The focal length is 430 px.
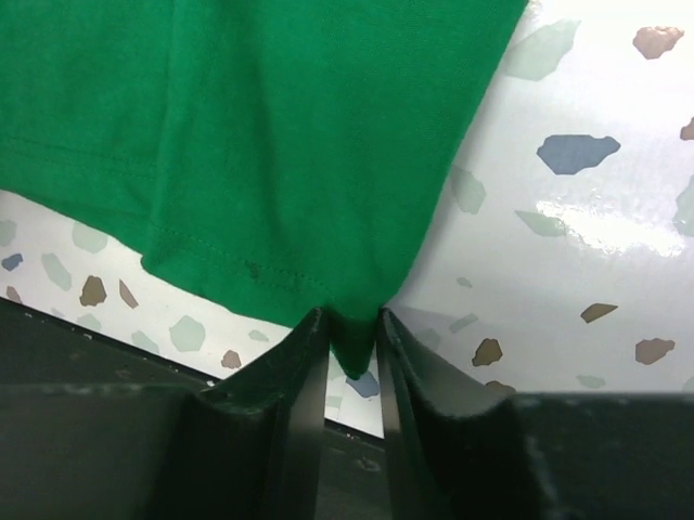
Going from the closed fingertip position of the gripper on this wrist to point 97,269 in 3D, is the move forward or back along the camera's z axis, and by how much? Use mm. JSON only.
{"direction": "forward", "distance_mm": 35}

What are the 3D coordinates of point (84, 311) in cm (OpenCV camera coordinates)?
(-12.7, 2.1, 19.7)

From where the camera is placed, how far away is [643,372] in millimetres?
133

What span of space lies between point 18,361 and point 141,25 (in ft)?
0.614

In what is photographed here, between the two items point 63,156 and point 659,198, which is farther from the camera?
point 63,156

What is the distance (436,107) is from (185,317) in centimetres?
13.1

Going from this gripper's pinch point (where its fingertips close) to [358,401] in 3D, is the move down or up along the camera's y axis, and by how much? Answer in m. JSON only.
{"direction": "down", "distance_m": 0.036}

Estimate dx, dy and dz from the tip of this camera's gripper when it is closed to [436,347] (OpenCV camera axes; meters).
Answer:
(0.030, 0.011, 0.001)

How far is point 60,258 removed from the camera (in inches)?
7.42

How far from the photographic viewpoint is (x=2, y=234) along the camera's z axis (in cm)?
19.4

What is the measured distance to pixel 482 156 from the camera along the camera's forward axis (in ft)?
0.404

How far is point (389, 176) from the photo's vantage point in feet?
0.423

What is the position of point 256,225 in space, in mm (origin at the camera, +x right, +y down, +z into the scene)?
(-34, -14, 148)

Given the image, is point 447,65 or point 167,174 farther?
point 167,174

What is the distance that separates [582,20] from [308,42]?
0.236 ft

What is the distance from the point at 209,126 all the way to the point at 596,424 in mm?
136

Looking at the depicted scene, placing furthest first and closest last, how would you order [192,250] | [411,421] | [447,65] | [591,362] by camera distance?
[192,250]
[591,362]
[447,65]
[411,421]

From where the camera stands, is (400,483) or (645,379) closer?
(400,483)

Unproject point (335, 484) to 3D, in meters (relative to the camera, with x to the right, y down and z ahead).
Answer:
(-0.009, 0.096, 0.186)

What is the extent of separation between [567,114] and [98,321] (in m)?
0.206

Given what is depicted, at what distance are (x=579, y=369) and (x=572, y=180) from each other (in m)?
0.063

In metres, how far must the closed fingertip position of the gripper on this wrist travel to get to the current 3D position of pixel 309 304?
0.016

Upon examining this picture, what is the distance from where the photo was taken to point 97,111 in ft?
0.500

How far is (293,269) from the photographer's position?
0.497ft

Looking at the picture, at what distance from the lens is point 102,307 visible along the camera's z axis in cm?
19.2

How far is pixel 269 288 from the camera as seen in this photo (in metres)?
0.156

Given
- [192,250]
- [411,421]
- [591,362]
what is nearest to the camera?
[411,421]
